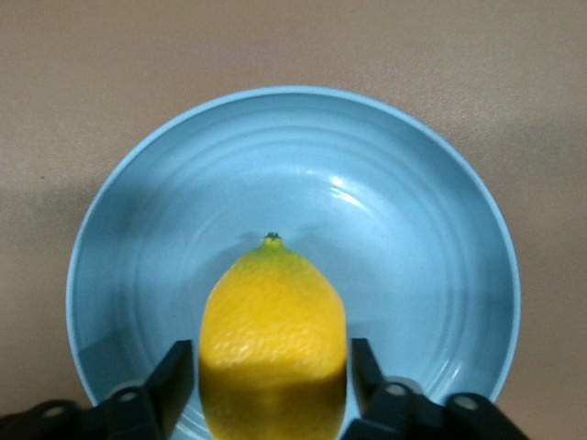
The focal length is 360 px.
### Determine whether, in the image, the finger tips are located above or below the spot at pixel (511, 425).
Above.

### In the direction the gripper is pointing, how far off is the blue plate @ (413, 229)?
1.0 centimeters.

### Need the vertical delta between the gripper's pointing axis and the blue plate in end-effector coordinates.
Up by 5.5 centimeters.

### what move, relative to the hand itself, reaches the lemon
Right by 0.3 centimeters, then up by 3.0 centimeters, then back by 3.9 centimeters.

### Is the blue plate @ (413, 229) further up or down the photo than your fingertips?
Up.

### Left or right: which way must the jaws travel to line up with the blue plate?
Right.

